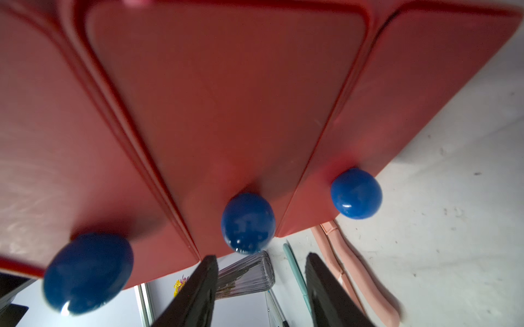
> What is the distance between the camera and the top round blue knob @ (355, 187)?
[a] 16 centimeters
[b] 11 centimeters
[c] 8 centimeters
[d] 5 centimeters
[b]
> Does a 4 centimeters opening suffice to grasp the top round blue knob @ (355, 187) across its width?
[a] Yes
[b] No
[a]
